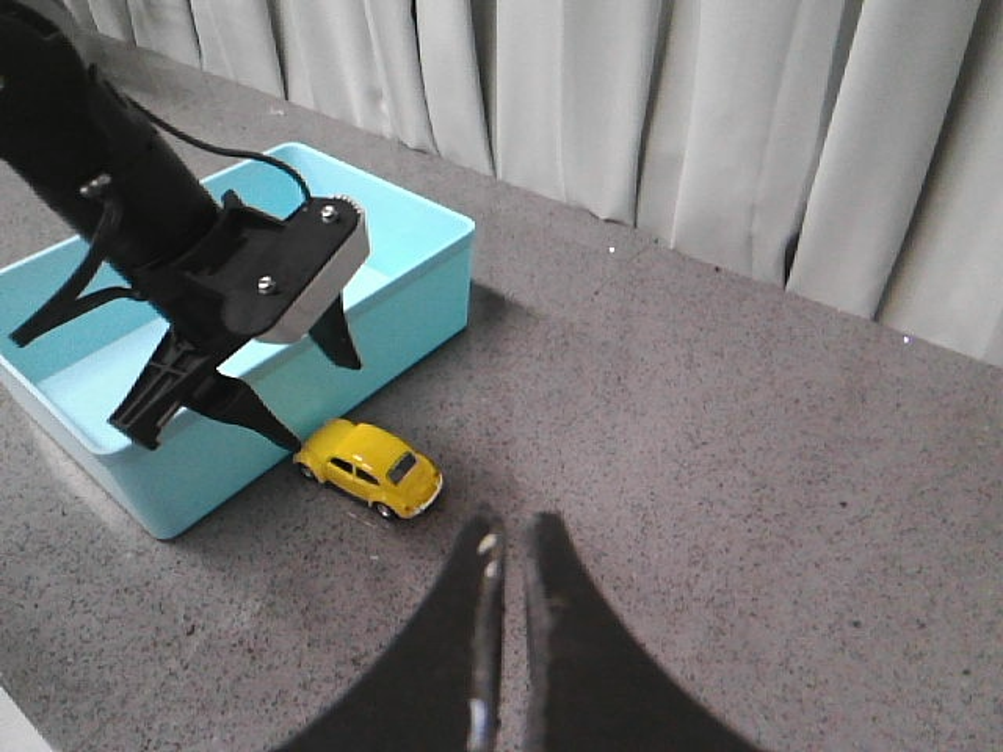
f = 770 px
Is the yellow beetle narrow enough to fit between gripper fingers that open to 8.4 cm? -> Yes
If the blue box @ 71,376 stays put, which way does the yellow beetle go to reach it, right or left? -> left
